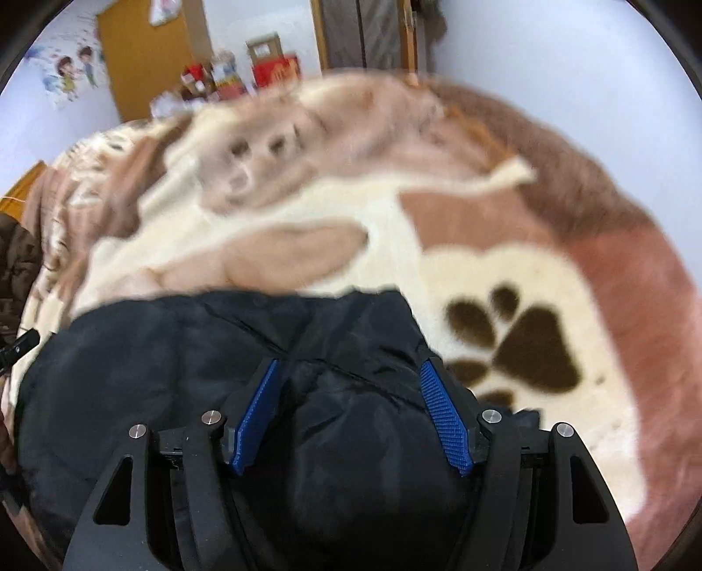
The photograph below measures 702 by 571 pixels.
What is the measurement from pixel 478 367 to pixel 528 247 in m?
0.130

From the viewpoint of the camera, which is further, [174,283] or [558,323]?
[174,283]

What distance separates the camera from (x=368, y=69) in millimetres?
2004

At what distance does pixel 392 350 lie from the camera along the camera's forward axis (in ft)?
0.422

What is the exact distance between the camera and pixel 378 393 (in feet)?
0.392

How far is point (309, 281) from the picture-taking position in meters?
0.239

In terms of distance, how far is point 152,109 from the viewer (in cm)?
113.1

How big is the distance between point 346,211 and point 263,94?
35.9 cm

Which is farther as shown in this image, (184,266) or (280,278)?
(184,266)

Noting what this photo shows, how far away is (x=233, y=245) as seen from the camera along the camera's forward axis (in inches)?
11.30

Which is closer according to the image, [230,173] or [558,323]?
[558,323]

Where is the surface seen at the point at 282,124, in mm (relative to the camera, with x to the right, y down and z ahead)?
(-109, -279, 367)

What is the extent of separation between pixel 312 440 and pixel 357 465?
23 mm

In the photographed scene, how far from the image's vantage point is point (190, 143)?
15.14 inches

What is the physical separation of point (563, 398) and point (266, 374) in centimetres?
19.1

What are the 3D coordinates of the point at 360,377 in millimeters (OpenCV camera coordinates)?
(5, 39, 125)

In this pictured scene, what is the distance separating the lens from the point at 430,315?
0.664ft
